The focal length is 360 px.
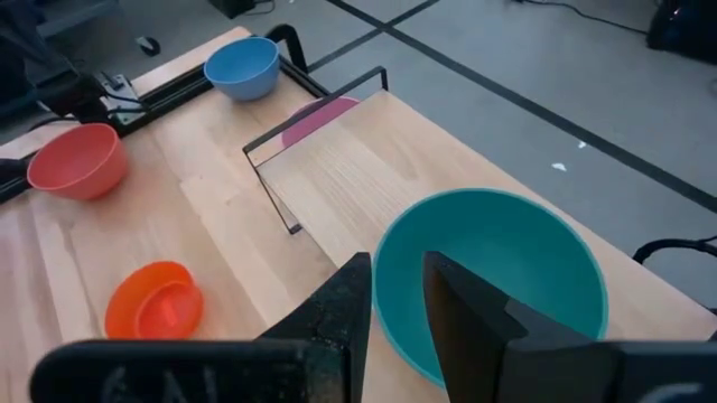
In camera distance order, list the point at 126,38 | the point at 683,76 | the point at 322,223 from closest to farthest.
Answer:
1. the point at 322,223
2. the point at 683,76
3. the point at 126,38

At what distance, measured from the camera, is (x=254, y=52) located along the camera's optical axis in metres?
0.748

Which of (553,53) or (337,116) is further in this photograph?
(553,53)

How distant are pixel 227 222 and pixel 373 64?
183.2cm

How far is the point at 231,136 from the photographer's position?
27.10 inches

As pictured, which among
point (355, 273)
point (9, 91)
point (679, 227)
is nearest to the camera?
point (355, 273)

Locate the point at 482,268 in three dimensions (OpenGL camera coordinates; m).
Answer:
(0.099, -0.052, -0.291)

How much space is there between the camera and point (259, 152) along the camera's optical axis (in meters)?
0.422

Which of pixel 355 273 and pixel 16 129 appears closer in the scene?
pixel 355 273

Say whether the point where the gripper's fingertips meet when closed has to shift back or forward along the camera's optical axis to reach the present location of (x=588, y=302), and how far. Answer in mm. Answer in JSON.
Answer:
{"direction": "forward", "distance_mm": 121}

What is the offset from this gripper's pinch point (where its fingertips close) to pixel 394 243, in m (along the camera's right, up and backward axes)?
(0.015, -0.010, -0.154)

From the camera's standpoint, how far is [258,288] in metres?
0.505

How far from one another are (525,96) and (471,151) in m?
1.663

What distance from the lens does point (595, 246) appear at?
12.36 inches

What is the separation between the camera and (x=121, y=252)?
0.567 m

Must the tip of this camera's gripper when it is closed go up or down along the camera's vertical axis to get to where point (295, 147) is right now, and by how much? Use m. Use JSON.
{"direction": "up", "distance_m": 0.088}

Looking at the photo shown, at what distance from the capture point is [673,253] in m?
1.218

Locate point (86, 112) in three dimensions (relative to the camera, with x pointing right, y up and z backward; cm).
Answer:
(-50.7, 17.0, -66.6)

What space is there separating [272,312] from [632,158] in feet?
5.495

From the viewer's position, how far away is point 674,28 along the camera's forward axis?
69.23 inches

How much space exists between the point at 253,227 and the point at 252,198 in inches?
2.24

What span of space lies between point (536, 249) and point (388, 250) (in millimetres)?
113

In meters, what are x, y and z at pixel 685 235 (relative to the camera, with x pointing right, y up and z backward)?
(1.179, -0.116, -1.299)

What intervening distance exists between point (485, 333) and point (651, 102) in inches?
84.96

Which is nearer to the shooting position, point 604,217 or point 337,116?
point 337,116

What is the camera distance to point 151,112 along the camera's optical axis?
0.738 m

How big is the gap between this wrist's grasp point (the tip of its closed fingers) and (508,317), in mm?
47
